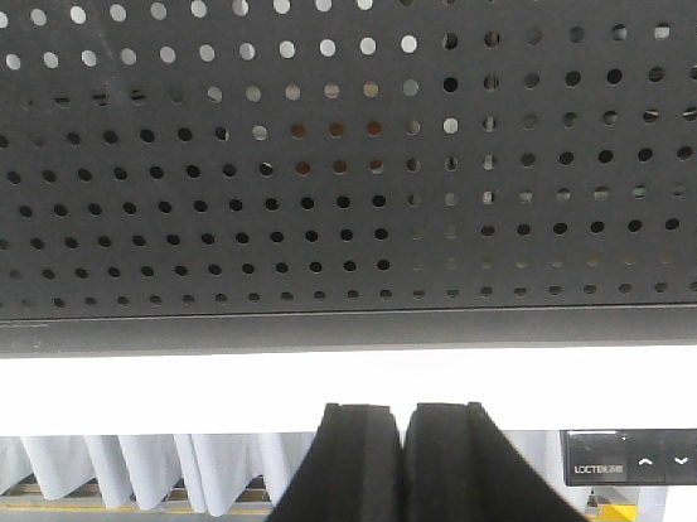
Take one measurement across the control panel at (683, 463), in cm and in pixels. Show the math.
Actual span ≈ 2.7 cm
Endpoints: (683, 429), (684, 486)
Span in the image = √((684 − 683)² + (486 − 429)²) = 57 px
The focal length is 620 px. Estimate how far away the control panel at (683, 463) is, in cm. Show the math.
Distance from the camera = focal length × actual span / span in the image = 620 × 2.7 / 57 = 29.4 cm
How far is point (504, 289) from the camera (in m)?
0.290
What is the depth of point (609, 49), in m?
0.238
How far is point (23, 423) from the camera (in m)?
0.307
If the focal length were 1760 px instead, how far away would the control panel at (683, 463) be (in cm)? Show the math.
Distance from the camera = focal length × actual span / span in the image = 1760 × 2.7 / 57 = 83.4 cm
